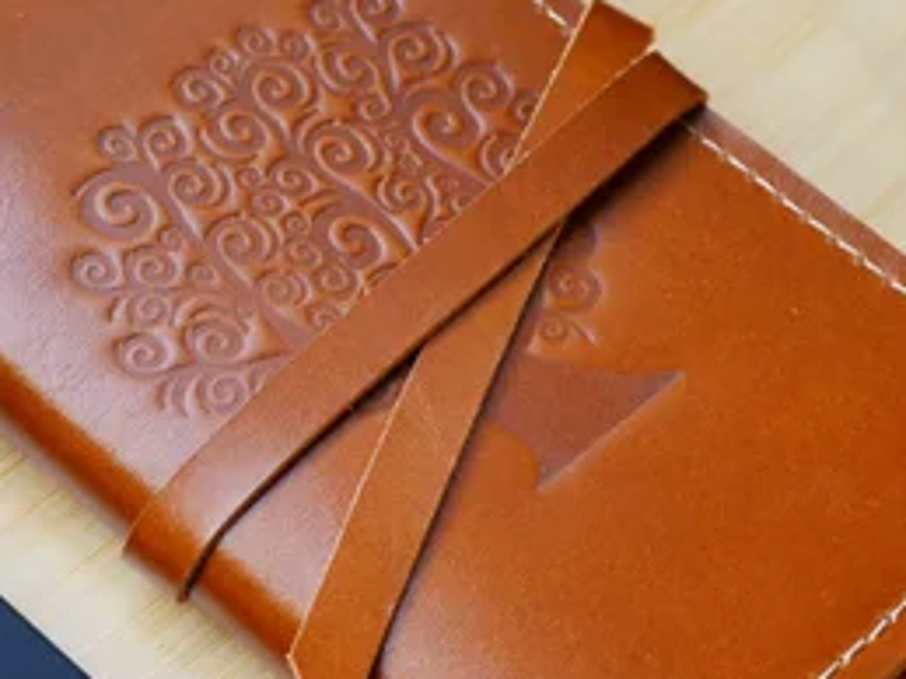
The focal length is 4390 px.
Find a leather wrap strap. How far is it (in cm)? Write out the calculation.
Location: (442, 383)
Edges: (183, 593), (645, 33)
Span in pixels = √((645 - 183)² + (593 - 33)²) = 726 px
True span ≈ 10.4 cm
Distance from the camera = focal length · true span / span in pixels = 4390 · 10.4 / 726 = 62.9 cm
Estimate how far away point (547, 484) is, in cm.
62.3
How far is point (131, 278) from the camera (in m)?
0.639
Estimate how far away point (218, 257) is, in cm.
64.1
